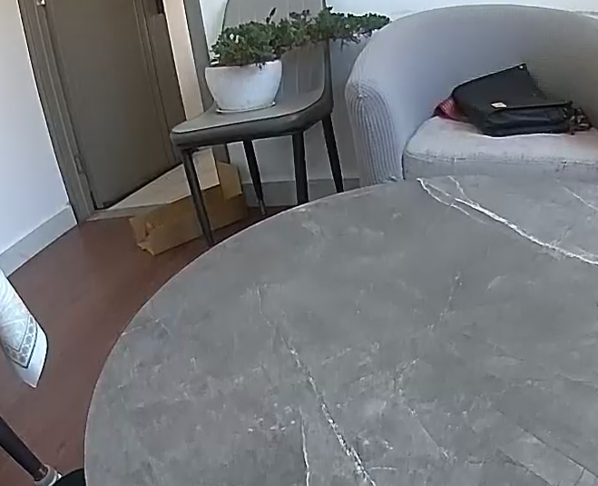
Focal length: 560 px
> Compare point [520, 239] with point [374, 351]: which one is closer to the camera? Return JSON.
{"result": "point [374, 351]"}
> Calculate the distance from point [374, 351] to point [62, 192]. [centimeters] Return JSON.
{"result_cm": 245}
> What's the distance from my viewpoint to point [62, 192]? [centimeters] Return JSON.
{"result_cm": 243}
> Estimate the depth separation of point [165, 126] relative to point [348, 451]. [centimeters] Return JSON.
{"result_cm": 273}
> which of point [158, 148] and point [54, 153] does the camera see from farther away
Return JSON.
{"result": "point [158, 148]"}
